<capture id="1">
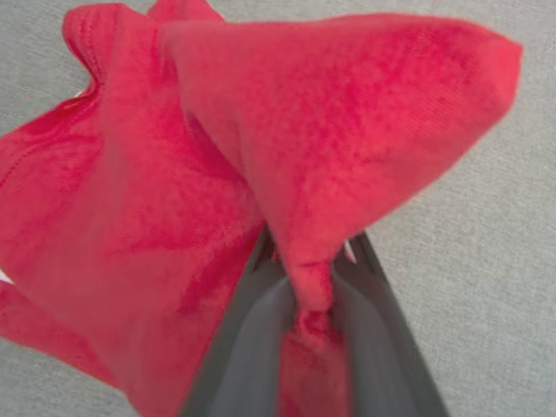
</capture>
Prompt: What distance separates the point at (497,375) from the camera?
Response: 23.8cm

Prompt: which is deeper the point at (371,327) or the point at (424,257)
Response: the point at (424,257)

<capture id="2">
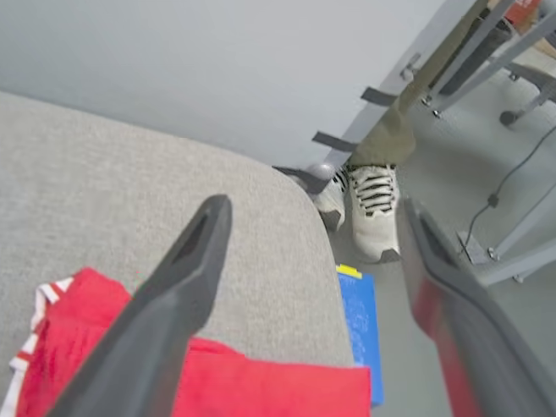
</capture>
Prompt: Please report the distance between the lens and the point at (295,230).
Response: 39.4cm

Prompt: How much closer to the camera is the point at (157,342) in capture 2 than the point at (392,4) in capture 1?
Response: 20.2cm

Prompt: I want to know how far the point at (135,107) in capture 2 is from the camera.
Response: 52.9cm

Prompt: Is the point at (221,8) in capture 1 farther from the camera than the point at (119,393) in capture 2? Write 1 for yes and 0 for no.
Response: 1

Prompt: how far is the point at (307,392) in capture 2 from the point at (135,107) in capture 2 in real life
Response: 40.2cm

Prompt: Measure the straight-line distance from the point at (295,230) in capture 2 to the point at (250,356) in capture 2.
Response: 13.3cm

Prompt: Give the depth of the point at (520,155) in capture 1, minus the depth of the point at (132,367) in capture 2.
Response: 19.8cm

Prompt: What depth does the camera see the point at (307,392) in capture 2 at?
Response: 28.6cm

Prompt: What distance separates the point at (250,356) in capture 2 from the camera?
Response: 29.3cm

